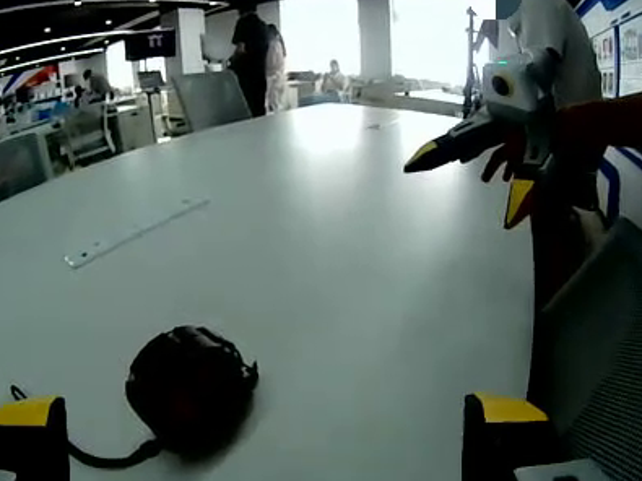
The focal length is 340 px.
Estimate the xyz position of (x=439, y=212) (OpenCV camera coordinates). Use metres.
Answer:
(0.212, -0.049, 0.590)

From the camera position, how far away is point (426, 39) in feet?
14.689

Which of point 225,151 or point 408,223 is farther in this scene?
point 225,151

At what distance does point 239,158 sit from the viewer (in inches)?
34.81

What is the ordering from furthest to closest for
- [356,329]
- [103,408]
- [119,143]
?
[119,143] → [356,329] → [103,408]

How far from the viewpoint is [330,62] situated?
17.205 ft

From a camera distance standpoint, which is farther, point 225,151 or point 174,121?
point 174,121

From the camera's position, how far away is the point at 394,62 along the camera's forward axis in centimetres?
490.8

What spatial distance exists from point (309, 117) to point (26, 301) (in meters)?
1.323

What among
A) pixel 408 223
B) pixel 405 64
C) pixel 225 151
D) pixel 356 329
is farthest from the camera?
pixel 405 64

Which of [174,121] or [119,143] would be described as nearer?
[119,143]

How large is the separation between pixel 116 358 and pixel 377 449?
0.253 metres

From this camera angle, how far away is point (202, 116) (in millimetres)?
1410

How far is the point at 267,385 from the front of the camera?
0.274 meters

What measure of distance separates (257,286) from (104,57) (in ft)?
23.126

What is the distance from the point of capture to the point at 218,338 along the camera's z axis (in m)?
0.225

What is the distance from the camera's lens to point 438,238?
50.6cm

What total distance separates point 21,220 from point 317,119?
1.177 meters

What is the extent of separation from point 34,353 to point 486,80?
0.569 metres

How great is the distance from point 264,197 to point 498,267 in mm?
424

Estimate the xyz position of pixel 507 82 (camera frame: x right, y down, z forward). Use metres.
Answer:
(0.195, -0.157, 0.288)

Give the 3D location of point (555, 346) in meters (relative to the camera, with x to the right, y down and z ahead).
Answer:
(0.255, 0.114, 0.297)

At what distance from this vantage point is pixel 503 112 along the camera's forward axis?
31.7cm
